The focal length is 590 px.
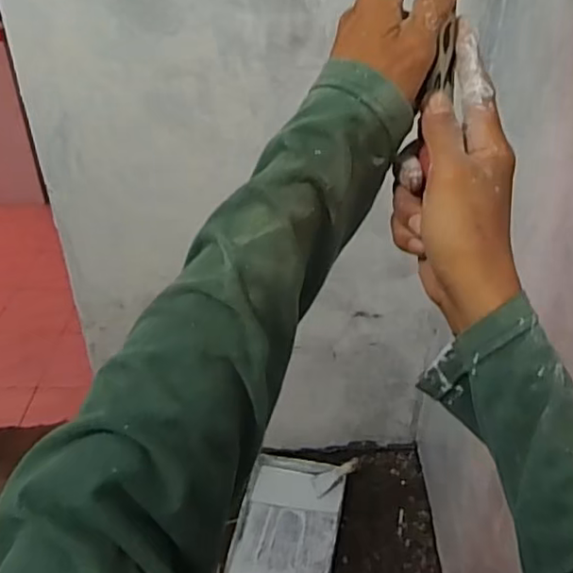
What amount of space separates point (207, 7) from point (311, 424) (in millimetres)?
1182

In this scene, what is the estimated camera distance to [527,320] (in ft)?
1.065

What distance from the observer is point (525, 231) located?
955mm

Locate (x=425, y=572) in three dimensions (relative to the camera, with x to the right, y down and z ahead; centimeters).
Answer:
(35.6, 73.0, 154.0)

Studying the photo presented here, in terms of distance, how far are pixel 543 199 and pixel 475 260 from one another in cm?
65.3

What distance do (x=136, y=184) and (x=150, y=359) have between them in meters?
0.999

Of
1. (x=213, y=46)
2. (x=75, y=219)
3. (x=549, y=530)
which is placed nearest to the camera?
(x=549, y=530)

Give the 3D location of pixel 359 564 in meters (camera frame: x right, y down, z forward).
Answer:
(0.189, 0.718, 1.565)

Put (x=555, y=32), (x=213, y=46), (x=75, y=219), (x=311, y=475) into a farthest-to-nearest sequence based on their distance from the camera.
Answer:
(x=311, y=475), (x=75, y=219), (x=213, y=46), (x=555, y=32)

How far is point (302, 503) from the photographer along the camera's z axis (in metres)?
1.693

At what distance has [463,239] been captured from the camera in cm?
32.7

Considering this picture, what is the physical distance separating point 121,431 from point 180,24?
0.964 metres

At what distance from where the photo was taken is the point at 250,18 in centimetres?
106.1

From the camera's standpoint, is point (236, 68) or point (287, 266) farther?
point (236, 68)

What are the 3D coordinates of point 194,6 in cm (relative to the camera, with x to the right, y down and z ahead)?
(-16.6, -50.8, 105.9)

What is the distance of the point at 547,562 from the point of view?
0.321 metres

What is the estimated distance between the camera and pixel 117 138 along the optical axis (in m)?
1.197

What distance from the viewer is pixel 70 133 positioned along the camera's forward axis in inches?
47.33

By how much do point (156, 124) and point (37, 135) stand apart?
0.246 metres

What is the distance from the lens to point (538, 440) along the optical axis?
31.9 centimetres

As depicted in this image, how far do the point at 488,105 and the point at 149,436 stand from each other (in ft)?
0.893

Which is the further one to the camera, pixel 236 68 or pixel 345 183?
pixel 236 68
